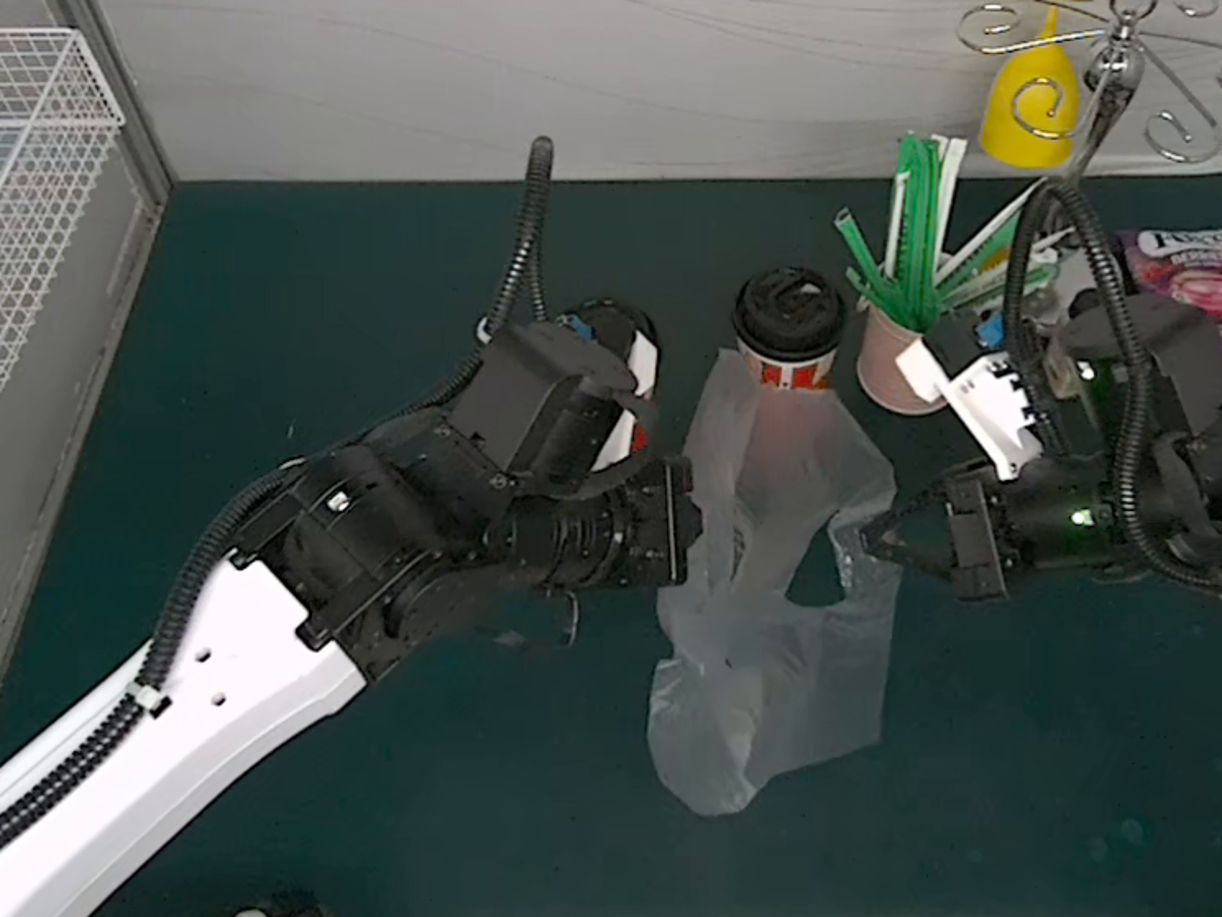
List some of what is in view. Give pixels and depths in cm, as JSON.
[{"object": "metal spiral cup stand", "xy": [1125, 51], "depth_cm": 92.5}]
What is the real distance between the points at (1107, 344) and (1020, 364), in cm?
8.6
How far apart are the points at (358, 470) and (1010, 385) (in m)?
0.342
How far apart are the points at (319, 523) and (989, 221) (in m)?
0.671
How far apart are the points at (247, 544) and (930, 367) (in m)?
0.360
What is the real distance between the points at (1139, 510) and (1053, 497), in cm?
6.9
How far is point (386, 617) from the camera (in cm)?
46.7
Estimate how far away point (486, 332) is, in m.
0.526
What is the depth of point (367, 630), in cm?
45.0
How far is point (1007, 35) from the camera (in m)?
0.956
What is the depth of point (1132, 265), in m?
1.155
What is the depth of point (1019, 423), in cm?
64.0
